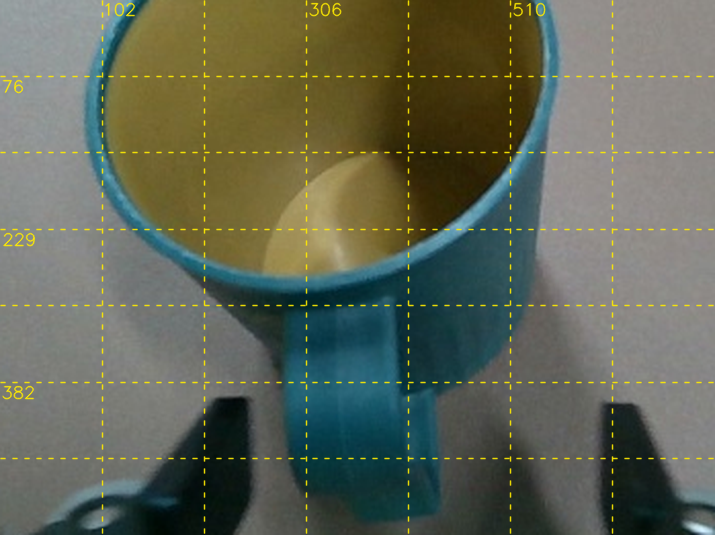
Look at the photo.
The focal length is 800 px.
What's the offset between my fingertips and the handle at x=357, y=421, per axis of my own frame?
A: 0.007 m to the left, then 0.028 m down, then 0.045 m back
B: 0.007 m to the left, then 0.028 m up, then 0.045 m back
B
